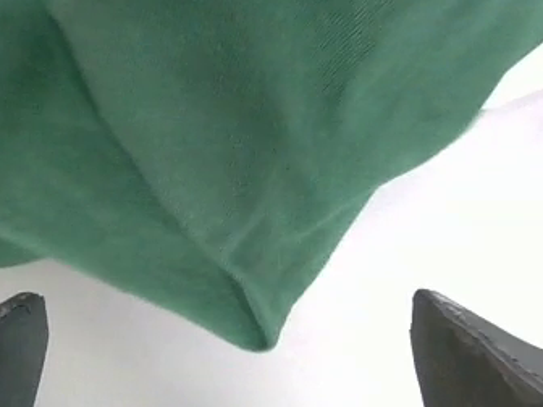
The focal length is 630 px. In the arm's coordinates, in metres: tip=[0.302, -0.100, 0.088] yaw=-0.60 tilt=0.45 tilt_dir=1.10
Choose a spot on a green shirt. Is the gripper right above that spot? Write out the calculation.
Green shirt: pixel (230, 81)
Where the gripper would land: (231, 268)
Offset right in the image ≈ 0.000 m
Offset up in the image ≈ 0.050 m
Image right, in the arm's axes = (cos(yaw), sin(yaw)) = (cos(-0.60), sin(-0.60)) = (0.825, -0.565)
Image up, in the arm's axes = (-sin(yaw), cos(yaw)) = (0.565, 0.825)
Move = offset right * image right + offset up * image up = 0.000 * (0.825, -0.565) + 0.050 * (0.565, 0.825) = (0.028, 0.041) m
New position = tip + move = (0.302, -0.100) + (0.028, 0.041) = (0.330, -0.059) m
Length of the move = sqrt(0.028^2 + 0.041^2) = 0.050 m
Lined up (within 0.02 m)? 0.050 >= 0.02, so no
